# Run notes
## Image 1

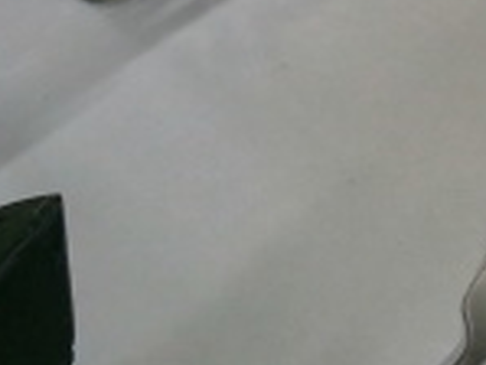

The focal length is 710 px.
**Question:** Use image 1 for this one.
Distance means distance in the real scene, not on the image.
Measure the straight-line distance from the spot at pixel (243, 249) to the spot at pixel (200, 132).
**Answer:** 43 millimeters

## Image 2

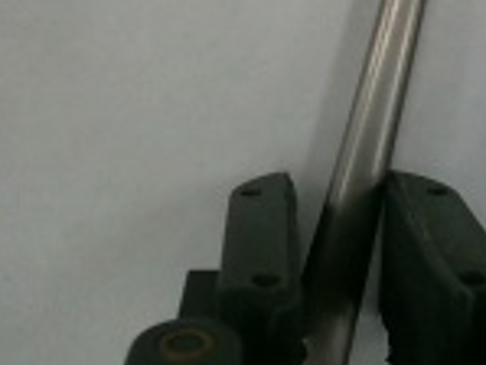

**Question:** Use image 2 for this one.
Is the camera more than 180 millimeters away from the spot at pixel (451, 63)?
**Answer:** no

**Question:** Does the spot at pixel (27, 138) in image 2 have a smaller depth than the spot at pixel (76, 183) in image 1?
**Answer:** yes

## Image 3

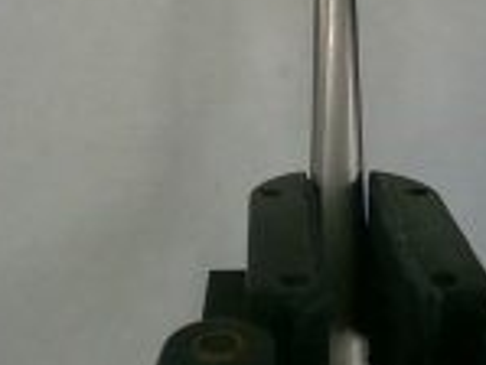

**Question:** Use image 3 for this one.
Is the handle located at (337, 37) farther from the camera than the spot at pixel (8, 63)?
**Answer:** no

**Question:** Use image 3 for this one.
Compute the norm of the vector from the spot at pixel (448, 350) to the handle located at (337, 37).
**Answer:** 49 millimeters

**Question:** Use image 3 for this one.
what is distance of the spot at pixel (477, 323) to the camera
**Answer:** 67 millimeters

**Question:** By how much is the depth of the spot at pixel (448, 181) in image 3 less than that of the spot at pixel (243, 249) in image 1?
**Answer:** 59 millimeters

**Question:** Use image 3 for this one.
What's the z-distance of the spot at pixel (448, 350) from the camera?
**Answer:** 67 millimeters

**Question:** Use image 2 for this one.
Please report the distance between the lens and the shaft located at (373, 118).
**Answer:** 106 millimeters

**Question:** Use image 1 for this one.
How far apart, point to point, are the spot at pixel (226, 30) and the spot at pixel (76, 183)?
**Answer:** 78 millimeters

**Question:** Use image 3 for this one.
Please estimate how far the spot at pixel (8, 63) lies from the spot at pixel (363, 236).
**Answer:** 78 millimeters

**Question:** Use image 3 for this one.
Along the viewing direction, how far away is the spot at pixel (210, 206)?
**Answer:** 140 millimeters

